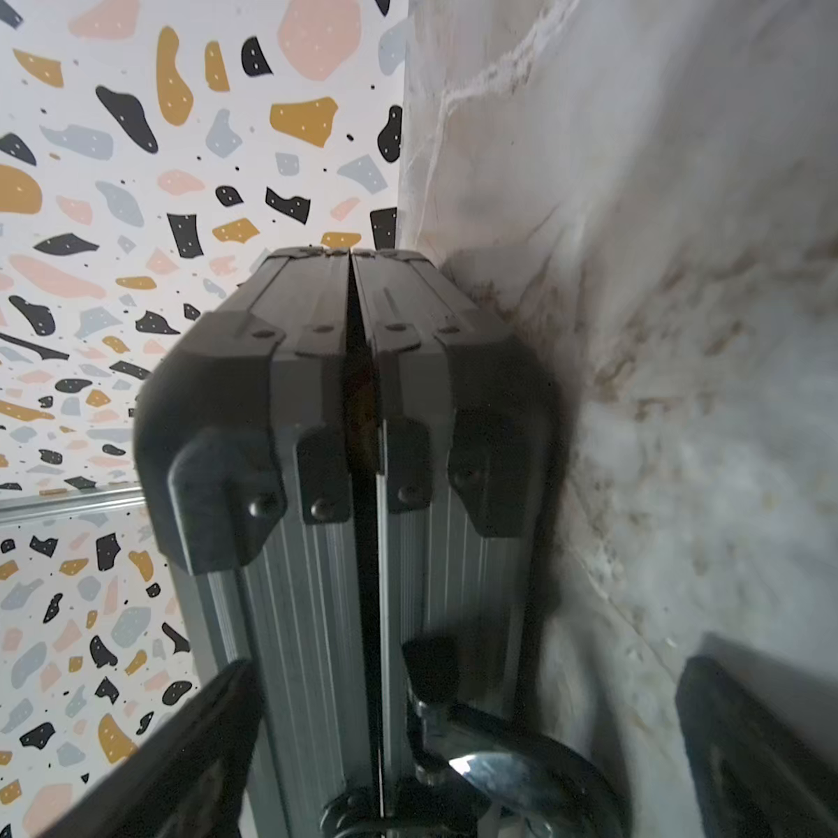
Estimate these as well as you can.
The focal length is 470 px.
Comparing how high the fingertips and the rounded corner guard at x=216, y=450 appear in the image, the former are lower.
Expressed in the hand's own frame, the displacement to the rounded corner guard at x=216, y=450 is 5.8 cm to the left, 3.4 cm up and 2.8 cm forward.
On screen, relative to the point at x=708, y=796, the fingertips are higher.
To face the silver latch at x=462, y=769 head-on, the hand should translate 0.3 cm to the left and 5.6 cm down.
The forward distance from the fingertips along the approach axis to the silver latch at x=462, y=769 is 1.5 cm.
